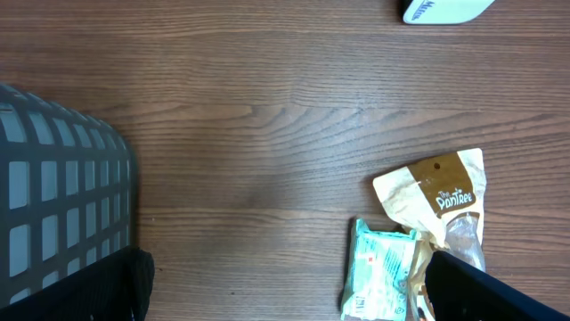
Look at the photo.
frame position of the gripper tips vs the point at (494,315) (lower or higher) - higher
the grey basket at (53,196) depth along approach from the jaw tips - 0.082 meters
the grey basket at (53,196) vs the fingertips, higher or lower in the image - higher
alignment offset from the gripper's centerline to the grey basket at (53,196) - left 0.146 meters; down 0.028 meters
